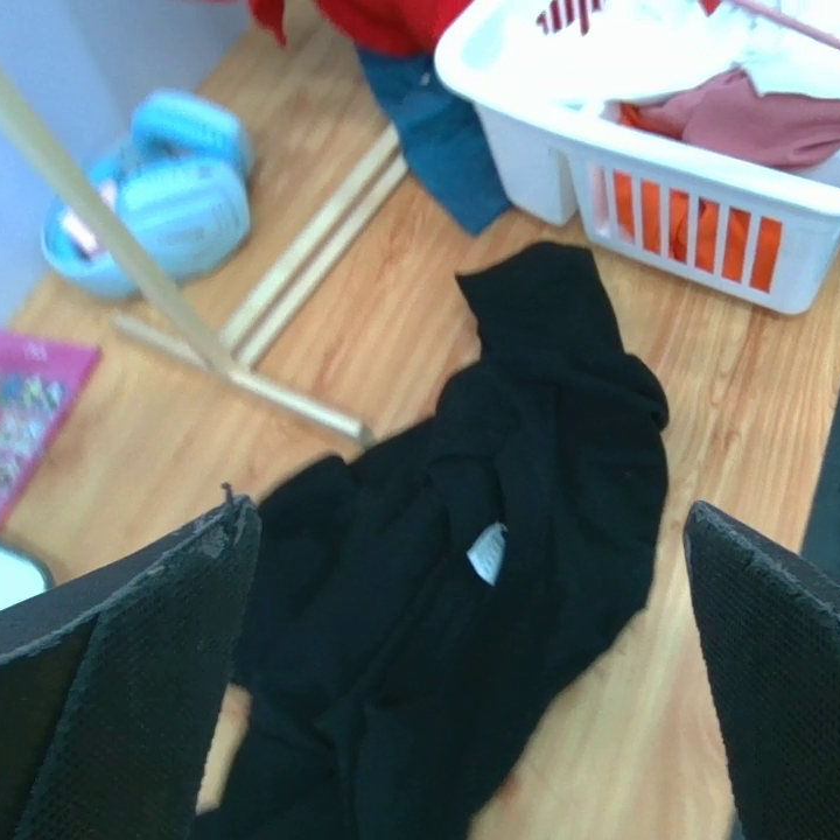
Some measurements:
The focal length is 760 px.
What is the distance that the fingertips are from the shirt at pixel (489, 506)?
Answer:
roughly 29.2 centimeters
